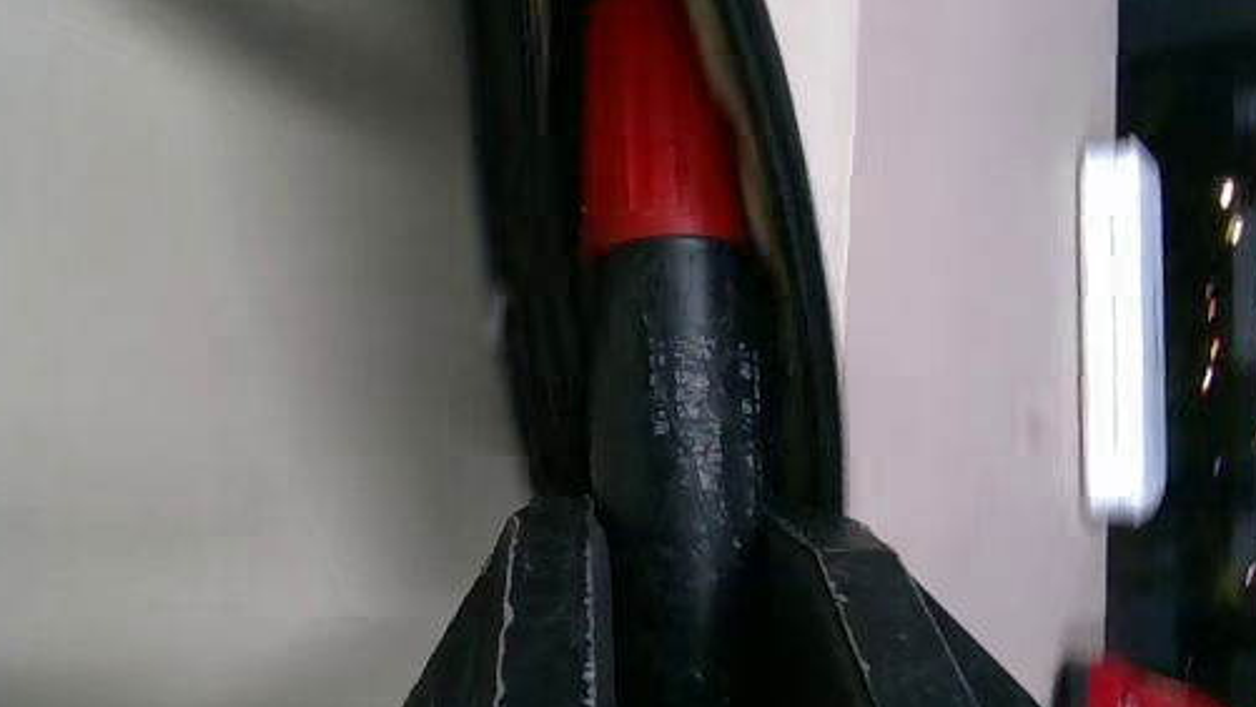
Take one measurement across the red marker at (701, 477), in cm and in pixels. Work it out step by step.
True size ≈ 1.6 cm
Edges: (593, 481), (771, 475)
Size in pixels = √((771 - 593)² + (481 - 475)²) = 178 px
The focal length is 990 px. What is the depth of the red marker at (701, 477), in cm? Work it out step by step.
Depth = focal length × true size / size in pixels = 990 × 1.6 / 178 = 8.9 cm
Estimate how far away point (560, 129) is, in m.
0.103
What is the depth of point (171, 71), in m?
0.104
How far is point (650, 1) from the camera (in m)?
0.097
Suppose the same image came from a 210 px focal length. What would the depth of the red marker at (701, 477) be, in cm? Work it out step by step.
Depth = focal length × true size / size in pixels = 210 × 1.6 / 178 = 1.9 cm
